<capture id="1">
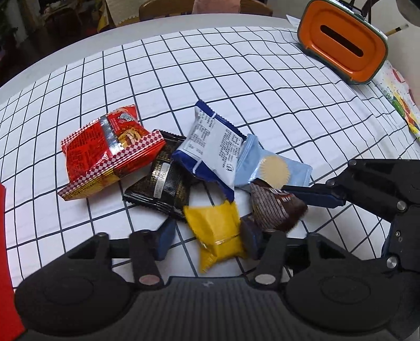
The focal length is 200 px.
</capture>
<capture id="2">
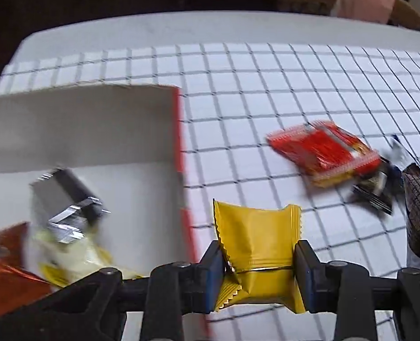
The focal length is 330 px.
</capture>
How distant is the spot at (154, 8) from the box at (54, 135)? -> approx 188.2 cm
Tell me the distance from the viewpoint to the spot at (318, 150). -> 35.0 cm or so.
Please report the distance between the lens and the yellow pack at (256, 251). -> 14.1 cm.
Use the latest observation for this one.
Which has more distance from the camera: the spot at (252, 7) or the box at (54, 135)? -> The spot at (252, 7) is more distant.
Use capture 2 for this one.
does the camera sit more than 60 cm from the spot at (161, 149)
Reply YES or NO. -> NO
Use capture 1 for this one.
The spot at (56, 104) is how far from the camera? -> It's 21.5 cm away.
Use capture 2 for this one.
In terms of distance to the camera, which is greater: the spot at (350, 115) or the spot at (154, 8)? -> The spot at (154, 8) is the more distant one.
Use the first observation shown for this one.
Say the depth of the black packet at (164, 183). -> The camera is 15.0 cm from the black packet at (164, 183).
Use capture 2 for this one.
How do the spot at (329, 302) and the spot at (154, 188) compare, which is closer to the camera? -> The spot at (329, 302), it seems.
